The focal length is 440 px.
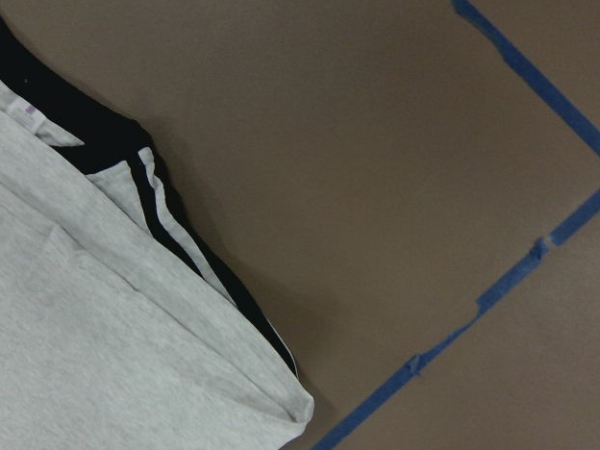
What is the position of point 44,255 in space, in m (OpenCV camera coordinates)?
(-0.183, 0.022, 0.319)

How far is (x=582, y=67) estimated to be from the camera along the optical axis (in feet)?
0.876

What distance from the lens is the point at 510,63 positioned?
10.71 inches

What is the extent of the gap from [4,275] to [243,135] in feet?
0.676

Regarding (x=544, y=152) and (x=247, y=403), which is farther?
(x=247, y=403)

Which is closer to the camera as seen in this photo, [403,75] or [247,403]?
[403,75]

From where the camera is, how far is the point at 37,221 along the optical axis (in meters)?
0.318

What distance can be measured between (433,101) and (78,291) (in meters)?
0.276

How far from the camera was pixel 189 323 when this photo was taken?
1.036ft

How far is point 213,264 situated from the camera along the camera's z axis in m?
0.308

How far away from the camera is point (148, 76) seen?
0.980ft

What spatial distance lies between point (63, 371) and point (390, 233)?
0.259 metres

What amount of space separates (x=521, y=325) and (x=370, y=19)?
21.9 centimetres

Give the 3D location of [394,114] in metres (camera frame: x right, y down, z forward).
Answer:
(0.061, -0.070, 0.284)

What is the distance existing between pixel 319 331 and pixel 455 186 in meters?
0.132

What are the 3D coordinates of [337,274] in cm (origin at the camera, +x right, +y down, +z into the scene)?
(2.6, 3.3, 29.9)

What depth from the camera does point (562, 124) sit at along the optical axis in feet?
0.893

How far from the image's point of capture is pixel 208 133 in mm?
299

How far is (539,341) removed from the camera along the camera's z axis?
0.947 feet

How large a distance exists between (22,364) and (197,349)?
0.137m

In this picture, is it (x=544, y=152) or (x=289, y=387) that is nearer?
(x=544, y=152)
